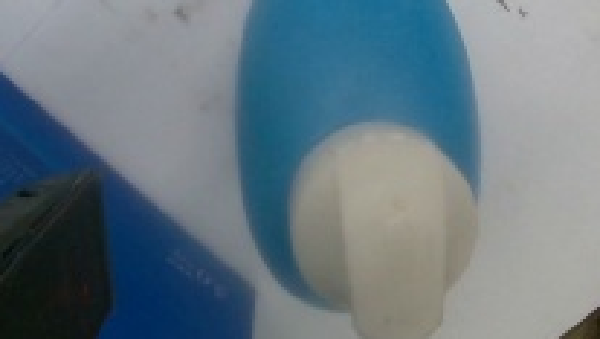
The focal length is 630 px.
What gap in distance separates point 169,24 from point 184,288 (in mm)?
115

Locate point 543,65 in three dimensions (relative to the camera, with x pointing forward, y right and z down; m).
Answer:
(0.294, 0.115, -0.049)

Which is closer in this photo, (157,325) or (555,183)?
(157,325)

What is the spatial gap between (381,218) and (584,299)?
0.28m

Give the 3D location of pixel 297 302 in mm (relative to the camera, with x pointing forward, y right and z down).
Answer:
(327, -1, 69)

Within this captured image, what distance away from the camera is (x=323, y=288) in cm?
10.8

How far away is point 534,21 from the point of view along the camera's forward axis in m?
0.29

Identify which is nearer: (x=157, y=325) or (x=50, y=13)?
(x=157, y=325)

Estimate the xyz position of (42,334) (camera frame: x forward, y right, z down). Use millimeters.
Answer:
(81, -33, 21)

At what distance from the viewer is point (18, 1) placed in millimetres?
272

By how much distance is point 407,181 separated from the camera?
10.1 cm

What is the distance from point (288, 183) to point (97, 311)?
0.127 feet

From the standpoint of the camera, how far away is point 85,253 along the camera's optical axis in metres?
0.10

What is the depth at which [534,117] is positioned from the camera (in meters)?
0.30

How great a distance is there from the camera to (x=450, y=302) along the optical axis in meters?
0.33

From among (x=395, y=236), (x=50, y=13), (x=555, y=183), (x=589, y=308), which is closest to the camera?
(x=395, y=236)

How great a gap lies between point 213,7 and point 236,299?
0.13 m

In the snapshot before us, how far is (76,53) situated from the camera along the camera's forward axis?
0.920ft

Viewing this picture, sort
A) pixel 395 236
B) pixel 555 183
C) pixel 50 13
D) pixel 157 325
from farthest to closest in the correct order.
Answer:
pixel 555 183
pixel 50 13
pixel 157 325
pixel 395 236

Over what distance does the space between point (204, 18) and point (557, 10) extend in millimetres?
162

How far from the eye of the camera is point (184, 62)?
28.4 centimetres

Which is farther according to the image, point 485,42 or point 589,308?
point 589,308

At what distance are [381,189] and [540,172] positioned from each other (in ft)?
0.77
